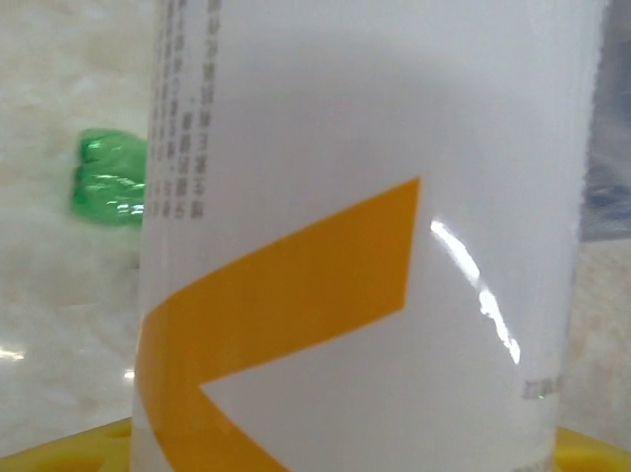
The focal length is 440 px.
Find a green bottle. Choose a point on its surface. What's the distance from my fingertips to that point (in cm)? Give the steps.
Where the fingertips would meet: pixel (323, 433), depth ~ 9.4 cm
Green bottle: pixel (108, 193), depth ~ 26.5 cm
Forward = object depth - fingertip depth = 26.5 - 9.4 = 17.1 cm
Right of the fingertips ~ -12.8 cm
Down from the fingertips ~ -8.2 cm
Straight-line distance = sqrt(forward**2 + right**2 + down**2) = sqrt(17.1**2 + (-12.8)**2 + (-8.2)**2) = 22.9 cm
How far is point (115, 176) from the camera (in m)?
0.265
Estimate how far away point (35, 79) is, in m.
0.299
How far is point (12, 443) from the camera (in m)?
0.274
